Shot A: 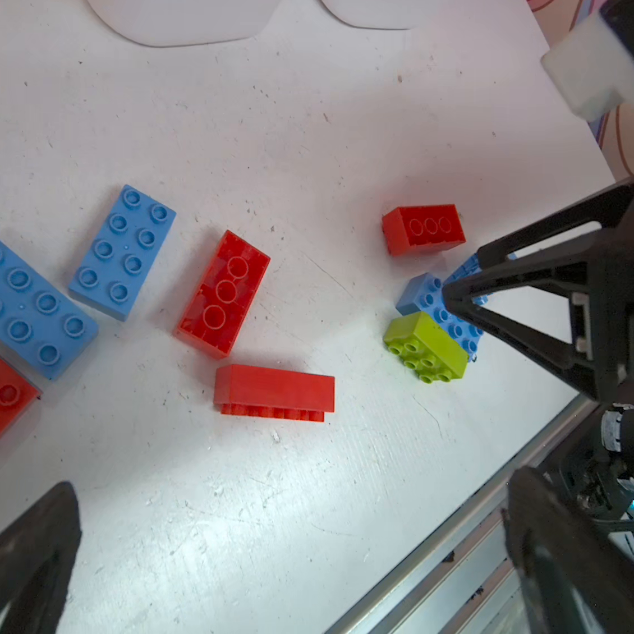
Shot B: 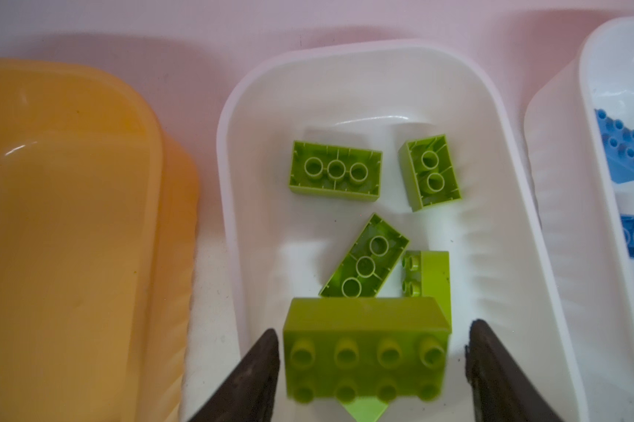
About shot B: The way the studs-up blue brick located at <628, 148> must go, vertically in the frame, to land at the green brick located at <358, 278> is down.
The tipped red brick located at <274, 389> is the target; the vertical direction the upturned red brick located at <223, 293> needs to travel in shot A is down.
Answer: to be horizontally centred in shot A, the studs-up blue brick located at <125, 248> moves right.
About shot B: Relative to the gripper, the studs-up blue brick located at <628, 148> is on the right.
